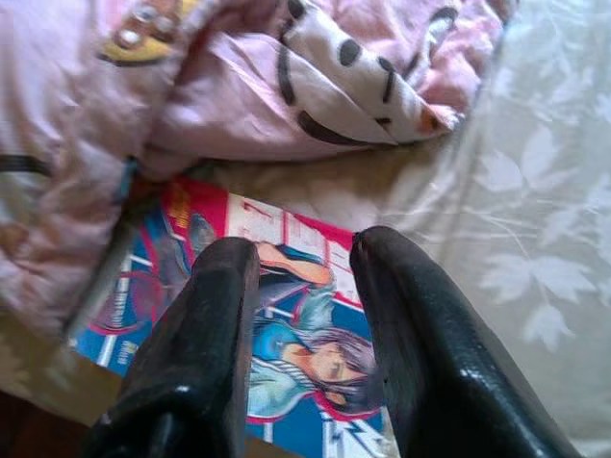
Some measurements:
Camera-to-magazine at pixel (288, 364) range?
It's 0.257 metres away.
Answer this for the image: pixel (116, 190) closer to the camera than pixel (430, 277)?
No
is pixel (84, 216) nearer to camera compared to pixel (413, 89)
Yes
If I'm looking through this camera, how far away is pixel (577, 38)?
I'd estimate 0.348 metres.
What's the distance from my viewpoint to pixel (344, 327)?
It's about 0.263 metres away.
